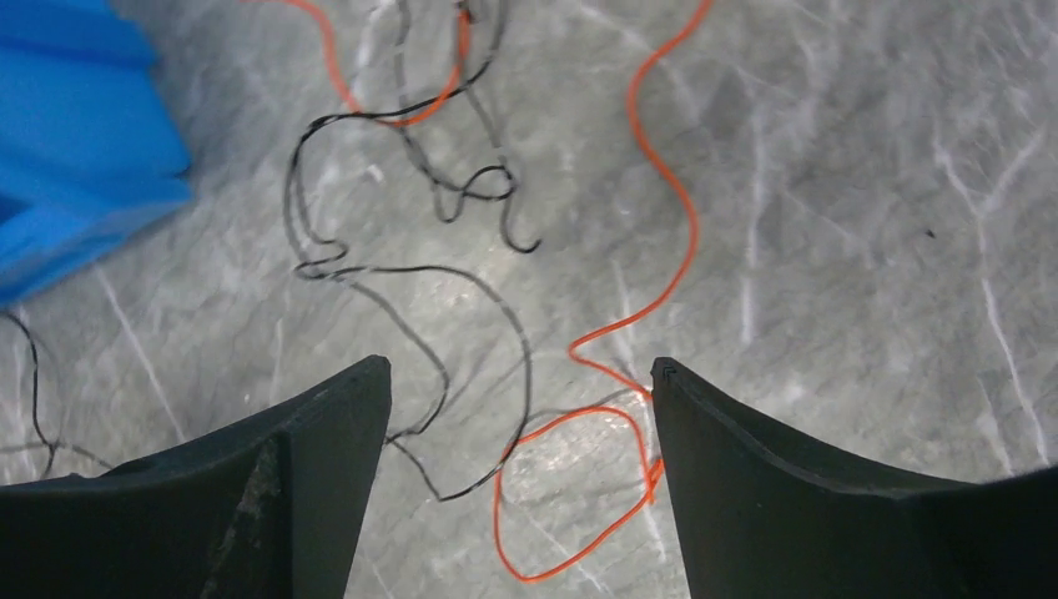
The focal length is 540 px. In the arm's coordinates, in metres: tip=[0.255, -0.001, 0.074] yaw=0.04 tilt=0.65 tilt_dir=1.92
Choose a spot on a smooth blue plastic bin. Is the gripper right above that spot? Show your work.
Smooth blue plastic bin: pixel (94, 152)
Where the gripper would land: (564, 302)
Gap right in the image ≈ -0.150 m
Gap up in the image ≈ 0.058 m
Image right, in the arm's axes = (cos(yaw), sin(yaw)) = (cos(0.04), sin(0.04)) = (0.999, 0.040)
Image up, in the arm's axes = (-sin(yaw), cos(yaw)) = (-0.040, 0.999)
Move = gap right × image right + gap up × image up = -0.150 × (0.999, 0.040) + 0.058 × (-0.040, 0.999) = (-0.152, 0.052) m
New position = tip + move = (0.255, -0.001) + (-0.152, 0.052) = (0.103, 0.051) m
Distance to move = √((-0.152)² + 0.052²) = 0.161 m
Lined up (within 0.02 m)? 0.161 ≥ 0.02, so no
